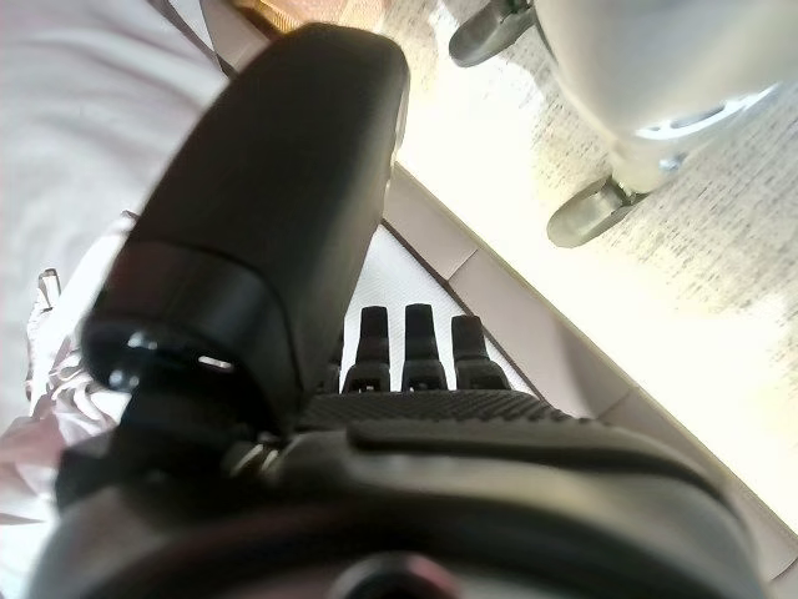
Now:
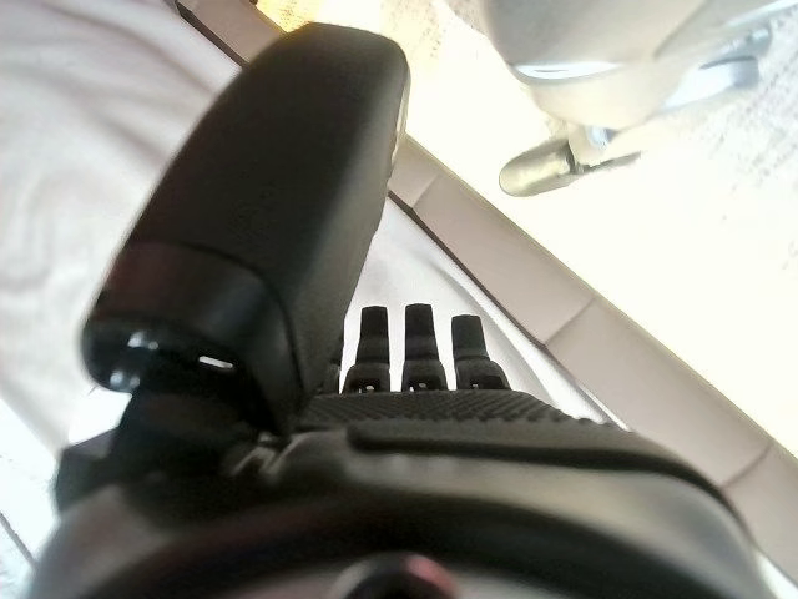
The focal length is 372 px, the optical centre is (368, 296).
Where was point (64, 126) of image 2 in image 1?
[102, 180]
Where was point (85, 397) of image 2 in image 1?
hidden
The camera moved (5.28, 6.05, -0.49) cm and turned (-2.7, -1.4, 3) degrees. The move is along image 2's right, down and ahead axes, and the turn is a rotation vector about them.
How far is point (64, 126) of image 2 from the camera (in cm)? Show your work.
In image 1: (102, 180)
Lens distortion: small
With the camera's turn undone = (102, 180) rotated by (2.7, 1.4, -3) degrees = (106, 177)
Shift in y = 177 - 126 = 51 px
Pixels from centre = 177 - 296 = -119 px
Depth = (focal length * move down - pixels from centre * move ahead) / shift = (372 * 6.05 - (-119) * (-0.49)) / 51 = (2250.6 - 58.31) / 51 = 2192.29 / 51 = 43.0 cm
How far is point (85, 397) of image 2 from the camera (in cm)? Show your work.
In image 1: hidden, so can't triangulate
Depth by eye ≈ 48.0 cm
